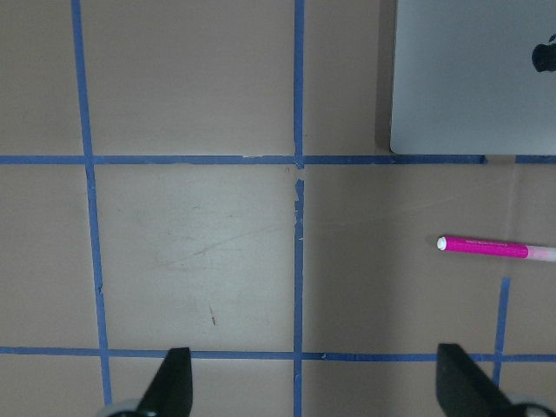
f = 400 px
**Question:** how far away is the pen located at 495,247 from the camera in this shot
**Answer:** roughly 45.0 centimetres

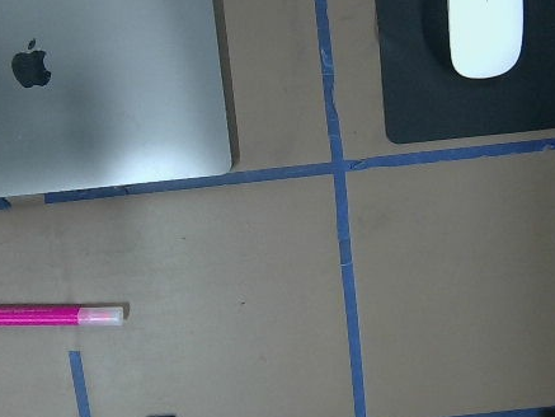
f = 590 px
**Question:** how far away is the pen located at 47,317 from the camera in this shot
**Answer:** roughly 51.8 centimetres

